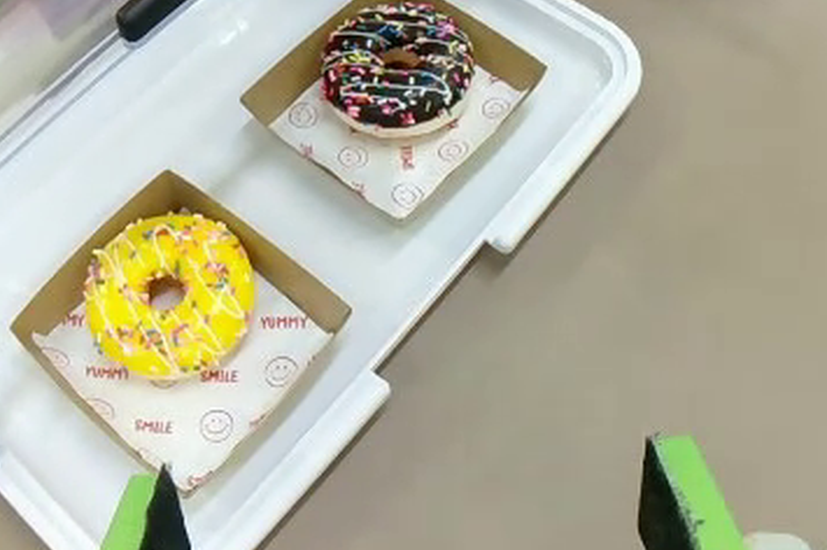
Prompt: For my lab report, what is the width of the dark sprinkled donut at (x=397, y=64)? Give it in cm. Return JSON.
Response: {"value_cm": 9.1}

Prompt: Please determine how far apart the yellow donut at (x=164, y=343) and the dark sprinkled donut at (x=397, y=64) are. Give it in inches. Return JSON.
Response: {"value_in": 8.3}

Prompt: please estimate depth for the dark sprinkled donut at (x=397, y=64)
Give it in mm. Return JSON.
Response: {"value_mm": 498}

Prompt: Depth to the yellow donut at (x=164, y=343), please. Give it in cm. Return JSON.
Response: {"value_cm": 42.6}

